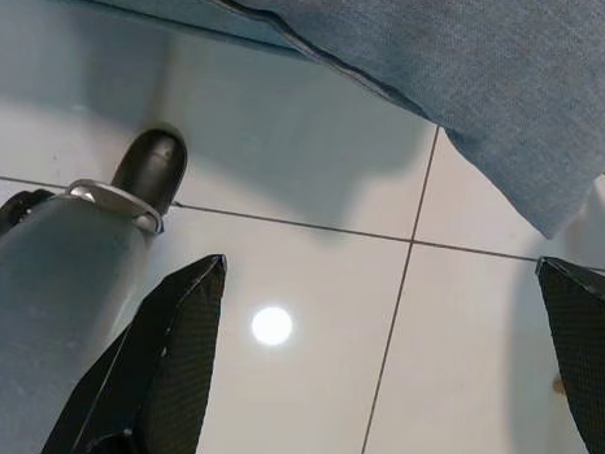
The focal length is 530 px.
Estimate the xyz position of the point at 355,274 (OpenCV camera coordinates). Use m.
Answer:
(0.072, 0.063, 0.708)

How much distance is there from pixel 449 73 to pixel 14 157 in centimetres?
55.4

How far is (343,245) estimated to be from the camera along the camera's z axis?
69.3cm

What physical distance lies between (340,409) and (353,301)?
17.3 cm

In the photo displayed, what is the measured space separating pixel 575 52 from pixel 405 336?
60.9cm

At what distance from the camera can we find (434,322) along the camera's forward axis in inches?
29.09

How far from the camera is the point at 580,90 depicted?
0.618ft

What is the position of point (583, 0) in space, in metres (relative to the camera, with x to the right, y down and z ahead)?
(0.094, -0.076, 0.166)

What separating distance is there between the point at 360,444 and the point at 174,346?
0.78 m

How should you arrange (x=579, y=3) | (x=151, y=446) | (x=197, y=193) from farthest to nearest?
(x=197, y=193)
(x=579, y=3)
(x=151, y=446)

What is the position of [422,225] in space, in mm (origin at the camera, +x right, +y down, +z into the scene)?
(159, -3, 682)

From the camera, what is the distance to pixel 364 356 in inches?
29.55

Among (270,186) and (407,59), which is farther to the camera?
(270,186)

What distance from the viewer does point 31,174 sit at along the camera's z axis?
1.990ft

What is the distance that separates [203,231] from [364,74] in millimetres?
483

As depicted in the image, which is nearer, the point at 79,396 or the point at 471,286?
the point at 79,396

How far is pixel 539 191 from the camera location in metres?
0.23

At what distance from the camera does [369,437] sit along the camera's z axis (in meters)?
0.79

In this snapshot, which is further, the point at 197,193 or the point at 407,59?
the point at 197,193

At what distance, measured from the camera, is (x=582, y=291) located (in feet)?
0.30

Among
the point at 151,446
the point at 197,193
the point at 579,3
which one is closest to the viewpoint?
the point at 151,446

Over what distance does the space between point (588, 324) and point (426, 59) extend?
0.12 m

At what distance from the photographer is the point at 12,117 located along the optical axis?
58.7cm
